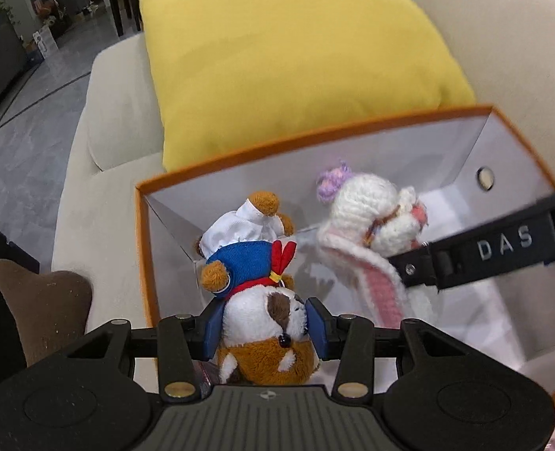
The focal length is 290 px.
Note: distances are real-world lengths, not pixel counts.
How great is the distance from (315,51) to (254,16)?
0.085 meters

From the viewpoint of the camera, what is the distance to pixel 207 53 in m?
0.270

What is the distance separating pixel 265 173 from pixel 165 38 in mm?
228

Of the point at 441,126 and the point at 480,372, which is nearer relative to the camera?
the point at 480,372

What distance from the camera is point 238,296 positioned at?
0.126 m

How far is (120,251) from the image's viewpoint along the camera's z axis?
0.287 metres

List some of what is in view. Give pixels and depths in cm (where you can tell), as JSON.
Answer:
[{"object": "open orange box", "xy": [141, 255]}, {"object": "plush dog", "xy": [262, 310], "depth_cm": 12.0}, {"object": "beige sofa", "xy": [108, 191], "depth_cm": 34.0}, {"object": "yellow cushion", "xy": [285, 60], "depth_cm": 26.8}, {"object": "bunny", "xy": [367, 226], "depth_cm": 17.1}]

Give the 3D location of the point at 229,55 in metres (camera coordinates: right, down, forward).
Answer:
(-0.050, -0.182, 0.272)

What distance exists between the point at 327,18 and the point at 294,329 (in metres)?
0.327

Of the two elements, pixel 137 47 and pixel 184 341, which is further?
pixel 137 47

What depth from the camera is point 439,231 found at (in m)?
0.260

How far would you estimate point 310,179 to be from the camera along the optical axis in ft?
0.690

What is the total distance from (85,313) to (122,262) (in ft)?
0.228

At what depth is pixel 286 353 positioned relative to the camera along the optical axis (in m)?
0.116

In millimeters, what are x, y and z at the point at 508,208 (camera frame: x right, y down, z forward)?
(215, -18, 209)

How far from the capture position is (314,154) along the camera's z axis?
193mm

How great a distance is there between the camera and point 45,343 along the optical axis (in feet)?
0.645

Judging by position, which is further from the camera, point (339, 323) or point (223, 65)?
point (223, 65)
